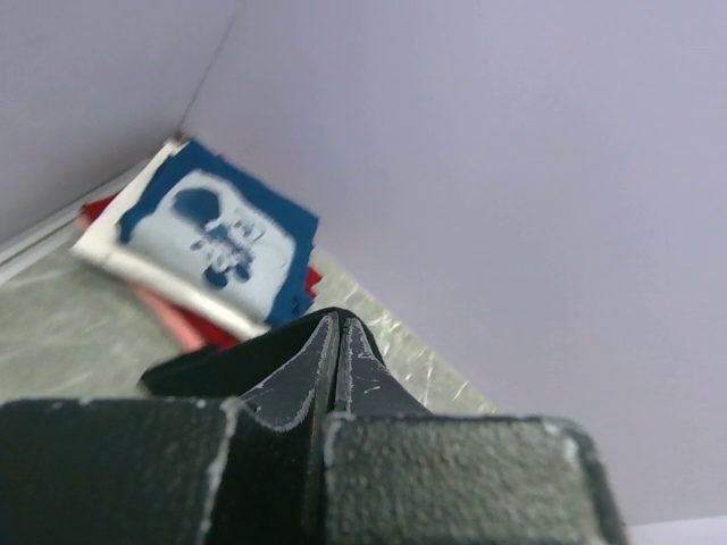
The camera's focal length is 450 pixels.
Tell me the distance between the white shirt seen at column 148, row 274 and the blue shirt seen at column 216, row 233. 3.6 inches
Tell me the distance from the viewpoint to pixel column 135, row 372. 20.0 inches
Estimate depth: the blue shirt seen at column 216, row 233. 21.4 inches
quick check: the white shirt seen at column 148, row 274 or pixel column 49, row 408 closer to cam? pixel column 49, row 408
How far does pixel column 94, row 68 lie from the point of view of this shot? 17.2 inches
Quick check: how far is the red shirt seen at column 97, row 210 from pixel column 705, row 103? 27.7 inches
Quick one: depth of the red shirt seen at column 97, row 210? 21.0 inches
